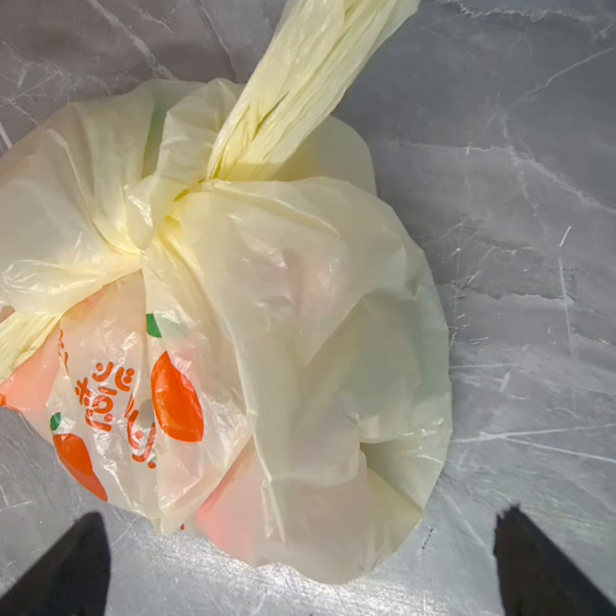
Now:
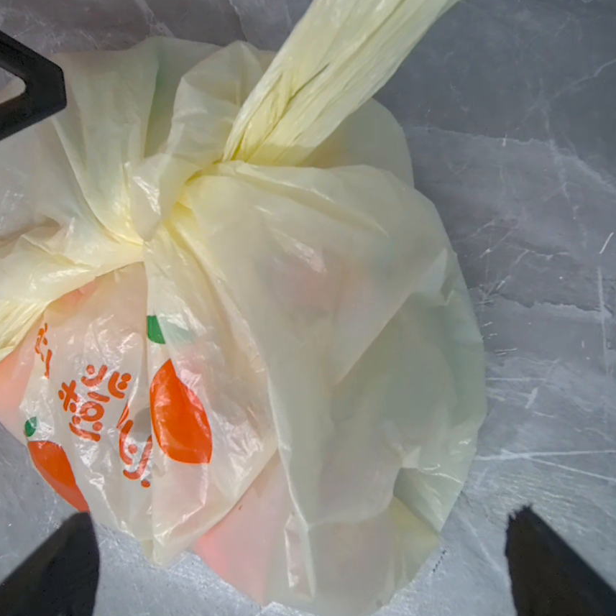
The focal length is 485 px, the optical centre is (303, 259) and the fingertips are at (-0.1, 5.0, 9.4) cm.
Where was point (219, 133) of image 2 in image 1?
[201, 156]
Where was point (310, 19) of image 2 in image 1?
[268, 58]
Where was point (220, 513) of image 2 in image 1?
[214, 483]
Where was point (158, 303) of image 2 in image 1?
[154, 302]
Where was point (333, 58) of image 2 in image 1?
[289, 89]
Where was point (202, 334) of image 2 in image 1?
[191, 326]
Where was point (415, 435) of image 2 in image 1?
[372, 405]
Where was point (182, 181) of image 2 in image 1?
[171, 198]
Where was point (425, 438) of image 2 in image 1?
[384, 409]
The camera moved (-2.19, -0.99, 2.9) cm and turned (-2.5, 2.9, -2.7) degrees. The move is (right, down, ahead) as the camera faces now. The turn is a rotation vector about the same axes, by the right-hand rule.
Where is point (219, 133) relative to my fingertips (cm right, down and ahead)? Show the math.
Match in image 1: (201, 156)
Lens distortion: small
With the camera's turn undone = (201, 156) rotated by (2.5, -2.9, 2.7) degrees = (179, 127)
Shift in x = 179 - 219 = -40 px
Pixels from centre = 179 - 303 = -124 px
Depth = (focal length * move right - pixels from centre * move ahead) / shift = (485 * (-2.19) - (-124) * 2.9) / (-40) = (-1062.15 - (-359.6)) / (-40) = -702.55 / (-40) = 17.6 cm
Right of the camera: about -3.0 cm
Down from the camera: about -4.3 cm
Offset = (right, down, depth) - fingertips = (-3.0, -4.3, 17.6) - (-0.1, 5.0, 9.4) = (-2.9, -9.3, 8.2) cm
Between the fingers? no
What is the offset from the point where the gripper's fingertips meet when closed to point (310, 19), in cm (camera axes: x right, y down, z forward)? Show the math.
Match in image 1: (268, 58)
Lens distortion: small
With the camera's turn undone = (268, 58) rotated by (2.5, -2.9, 2.7) degrees = (253, 30)
Shift in x = 253 - 310 = -57 px
Pixels from centre = 253 - 303 = -50 px
Depth = (focal length * move right - pixels from centre * move ahead) / shift = (485 * (-2.19) - (-50) * 2.9) / (-57) = (-1062.15 - (-145)) / (-57) = -917.15 / (-57) = 16.1 cm
Right of the camera: about 0.2 cm
Down from the camera: about -7.5 cm
Offset = (right, down, depth) - fingertips = (0.2, -7.5, 16.1) - (-0.1, 5.0, 9.4) = (0.3, -12.5, 6.7) cm
Between the fingers? no
